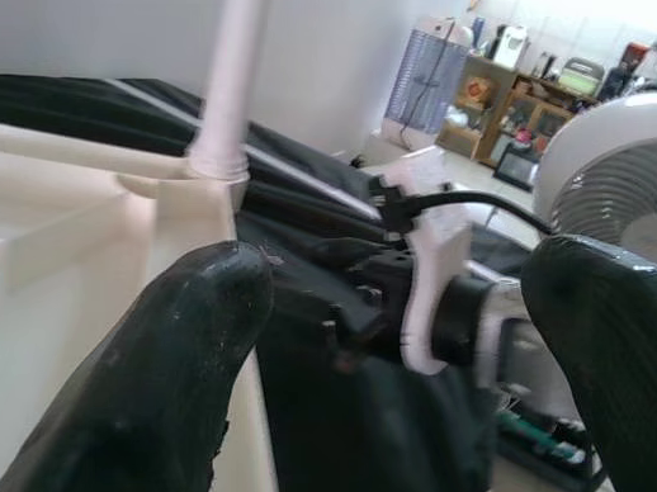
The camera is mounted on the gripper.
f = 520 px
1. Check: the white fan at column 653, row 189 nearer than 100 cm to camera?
yes
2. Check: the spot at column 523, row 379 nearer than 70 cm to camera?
yes
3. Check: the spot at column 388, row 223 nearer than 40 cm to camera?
yes
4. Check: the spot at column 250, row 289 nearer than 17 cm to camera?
yes
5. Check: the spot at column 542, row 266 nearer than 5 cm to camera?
no
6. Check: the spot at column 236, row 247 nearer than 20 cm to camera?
yes
